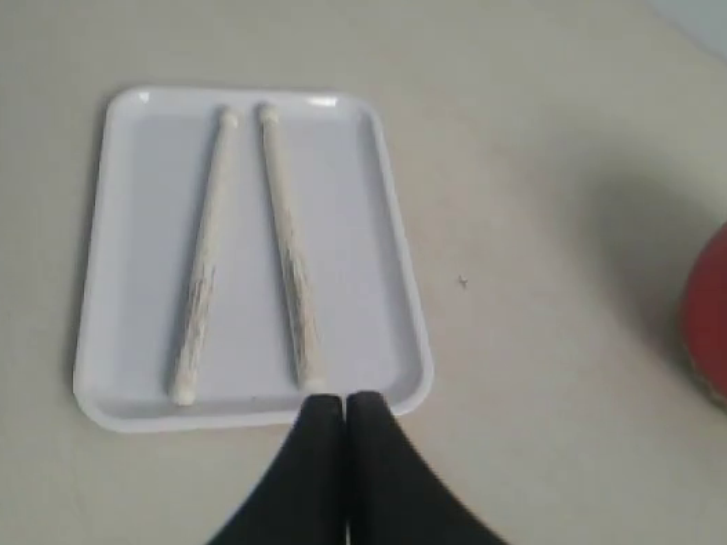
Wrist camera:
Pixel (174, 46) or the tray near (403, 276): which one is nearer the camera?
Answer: the tray near (403, 276)
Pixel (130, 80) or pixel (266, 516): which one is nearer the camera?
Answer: pixel (266, 516)
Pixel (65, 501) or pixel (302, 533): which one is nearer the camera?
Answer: pixel (302, 533)
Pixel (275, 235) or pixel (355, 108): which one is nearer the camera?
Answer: pixel (275, 235)
